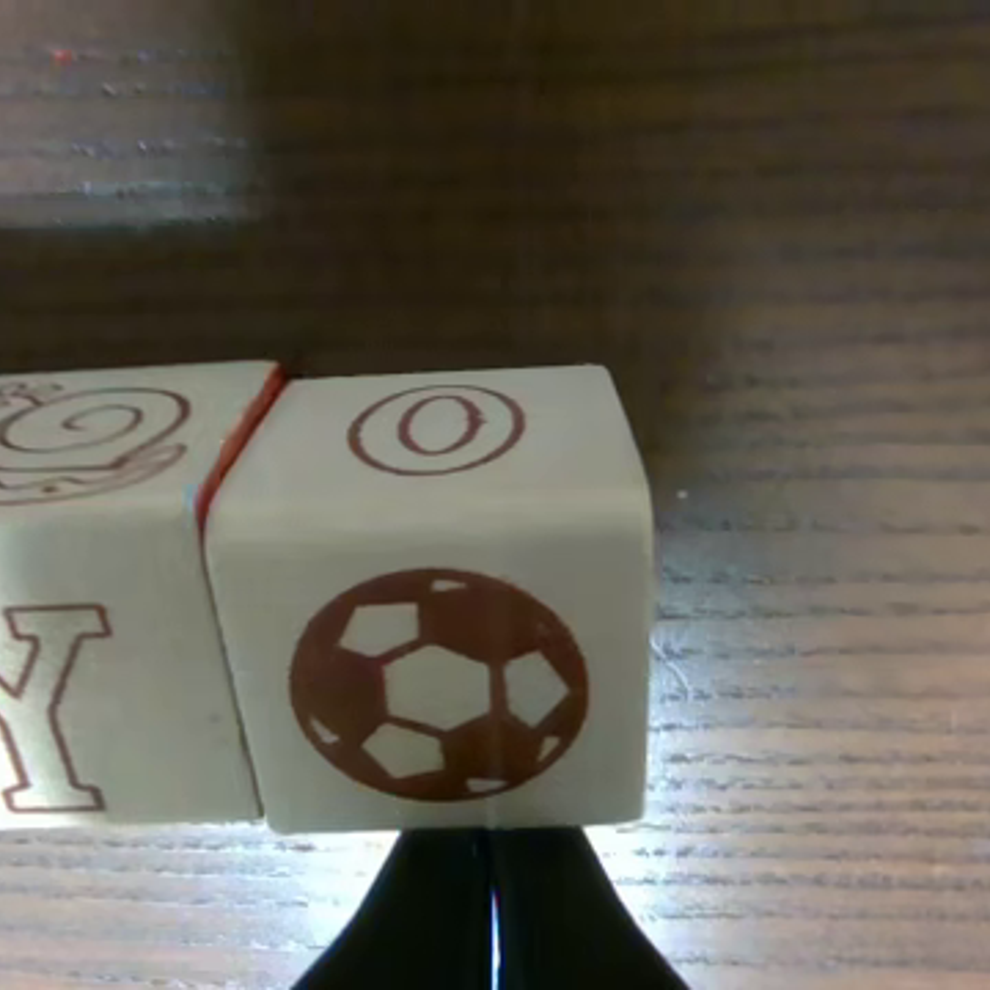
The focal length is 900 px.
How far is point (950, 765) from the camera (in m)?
0.105
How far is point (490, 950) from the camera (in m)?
0.065
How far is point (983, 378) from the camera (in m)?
0.084
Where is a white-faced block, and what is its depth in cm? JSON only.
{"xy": [433, 532], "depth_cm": 5.9}
